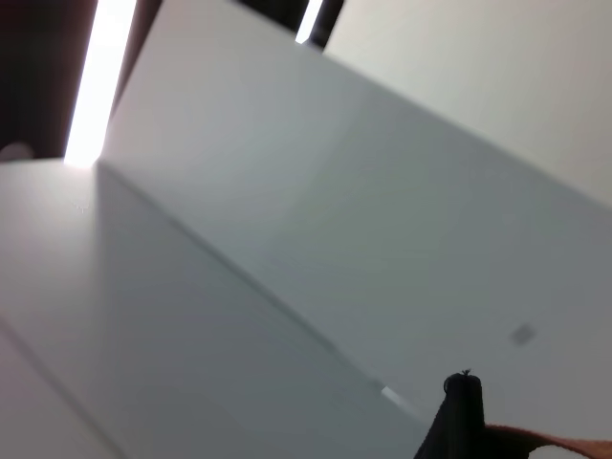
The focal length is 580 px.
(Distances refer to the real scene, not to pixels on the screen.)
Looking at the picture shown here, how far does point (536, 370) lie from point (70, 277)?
0.610 metres

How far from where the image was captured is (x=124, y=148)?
103.4 cm

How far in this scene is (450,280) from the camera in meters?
0.751

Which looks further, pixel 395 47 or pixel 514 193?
pixel 395 47

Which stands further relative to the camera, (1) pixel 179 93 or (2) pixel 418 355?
(1) pixel 179 93

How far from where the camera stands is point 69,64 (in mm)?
2278

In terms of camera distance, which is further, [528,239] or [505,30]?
[505,30]

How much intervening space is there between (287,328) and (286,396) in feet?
0.417

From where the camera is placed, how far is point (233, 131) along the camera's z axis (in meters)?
0.909

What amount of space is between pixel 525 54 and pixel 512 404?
4.410 feet

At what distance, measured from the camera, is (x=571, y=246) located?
678 mm

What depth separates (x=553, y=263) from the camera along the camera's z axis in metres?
0.689

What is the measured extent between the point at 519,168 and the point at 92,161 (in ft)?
2.505

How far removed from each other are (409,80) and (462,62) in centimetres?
18.7

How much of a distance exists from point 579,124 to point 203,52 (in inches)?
48.64

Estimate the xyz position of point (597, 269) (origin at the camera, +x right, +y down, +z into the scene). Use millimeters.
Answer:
(337, 42, 666)

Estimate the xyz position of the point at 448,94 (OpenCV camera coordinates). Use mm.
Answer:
(479, -446, 1890)

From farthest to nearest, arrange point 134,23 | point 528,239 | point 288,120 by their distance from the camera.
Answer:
point 134,23 → point 288,120 → point 528,239

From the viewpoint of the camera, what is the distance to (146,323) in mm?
770

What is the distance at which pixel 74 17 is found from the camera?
220.1 centimetres

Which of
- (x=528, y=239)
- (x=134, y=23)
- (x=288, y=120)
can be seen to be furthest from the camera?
(x=134, y=23)

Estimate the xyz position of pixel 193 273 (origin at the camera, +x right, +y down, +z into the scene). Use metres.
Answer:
(-0.163, 0.063, 0.896)

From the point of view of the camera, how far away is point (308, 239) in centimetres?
85.4
